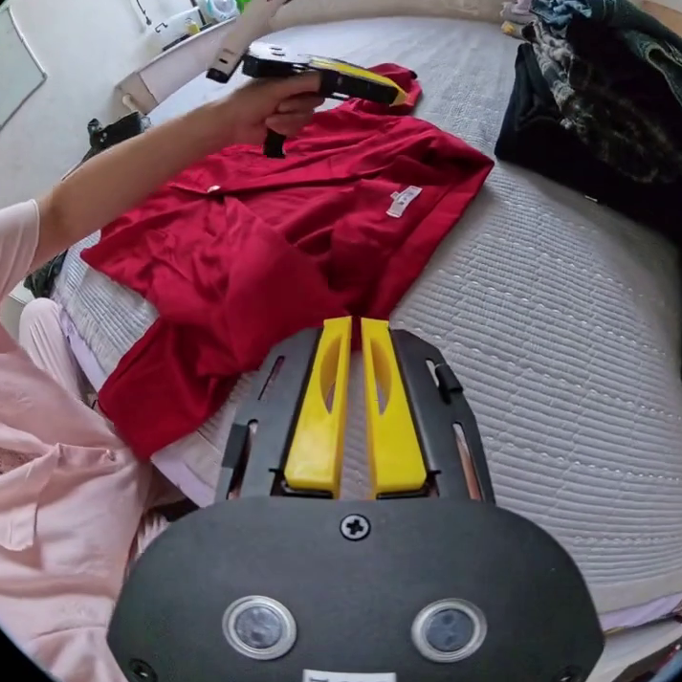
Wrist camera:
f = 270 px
* **the spot at <582, 299> depth from viewpoint:** 205 mm
* **estimated 3D distance, the spot at <293, 210> to the spot at <199, 177>:** 259 mm
* **camera depth of the spot at <146, 362>:** 290 mm
* **depth reading for the spot at <166, 392>:** 277 mm
* **estimated 3D distance, the spot at <582, 299> to the spot at <566, 226>:** 103 mm
* **the spot at <293, 210> depth:** 319 mm
* **line length the spot at <550, 192> to the spot at <166, 392>:** 542 mm
* **larger camera distance the spot at <199, 177> or the spot at <550, 192>:** the spot at <199, 177>
